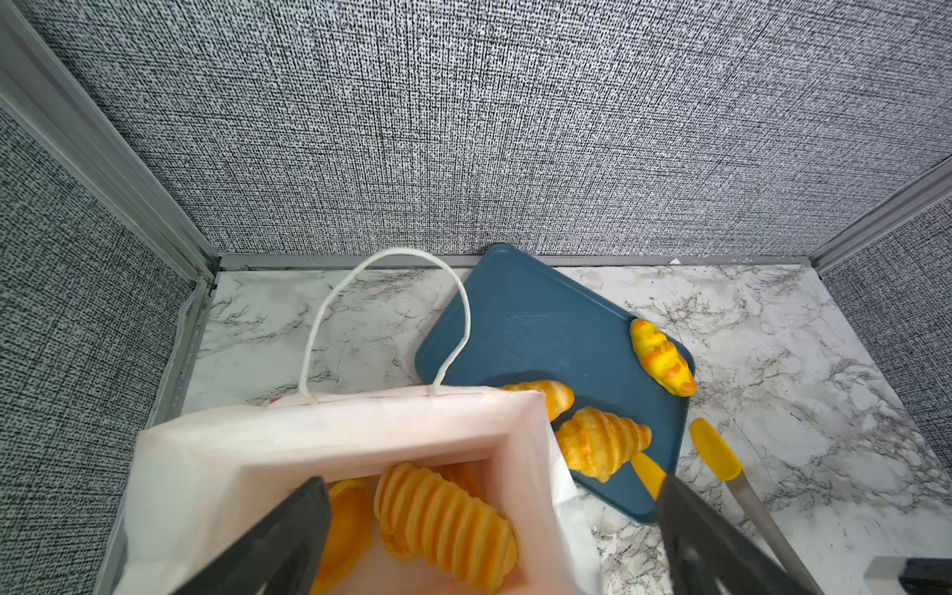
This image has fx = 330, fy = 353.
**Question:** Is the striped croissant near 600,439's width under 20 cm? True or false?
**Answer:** true

